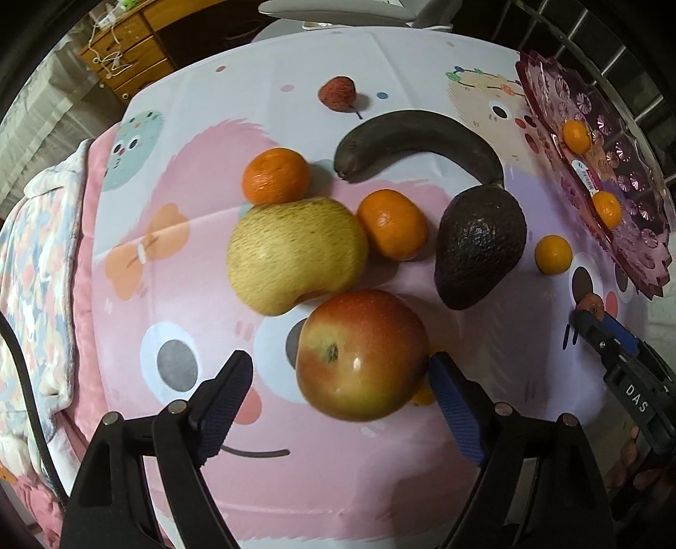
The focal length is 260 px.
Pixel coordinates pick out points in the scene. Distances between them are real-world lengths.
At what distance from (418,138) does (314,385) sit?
0.172m

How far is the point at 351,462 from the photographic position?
0.153 m

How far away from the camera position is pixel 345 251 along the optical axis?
11.2 centimetres

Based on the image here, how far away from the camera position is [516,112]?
0.183m

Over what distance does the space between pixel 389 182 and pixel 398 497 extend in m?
0.239

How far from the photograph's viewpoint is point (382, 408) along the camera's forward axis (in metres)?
0.103

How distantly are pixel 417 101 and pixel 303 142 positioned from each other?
0.114m

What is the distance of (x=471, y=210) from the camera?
0.407 feet

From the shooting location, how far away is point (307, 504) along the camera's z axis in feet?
0.488

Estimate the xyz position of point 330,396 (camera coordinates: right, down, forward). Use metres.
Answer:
(-0.003, 0.046, 0.103)

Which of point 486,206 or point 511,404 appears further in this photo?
point 511,404

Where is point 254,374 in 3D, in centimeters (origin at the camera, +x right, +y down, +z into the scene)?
(-5.5, 5.9, 16.3)

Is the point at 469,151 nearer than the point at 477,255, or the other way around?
the point at 477,255

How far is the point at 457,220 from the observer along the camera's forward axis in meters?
0.129

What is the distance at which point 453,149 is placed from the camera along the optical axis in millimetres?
160

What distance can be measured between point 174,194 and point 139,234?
0.049 metres

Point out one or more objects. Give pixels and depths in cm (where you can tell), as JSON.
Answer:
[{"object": "avocado", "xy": [478, 244], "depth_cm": 12.1}, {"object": "cartoon tablecloth", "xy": [321, 477], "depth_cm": 15.2}, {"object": "pink blanket", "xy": [37, 253]}, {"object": "dark banana", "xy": [413, 139], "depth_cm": 15.9}, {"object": "yellow pear-like fruit", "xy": [295, 253], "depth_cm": 10.5}, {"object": "small orange", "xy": [422, 397], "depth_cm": 13.3}]

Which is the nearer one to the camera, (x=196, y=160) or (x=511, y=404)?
(x=511, y=404)
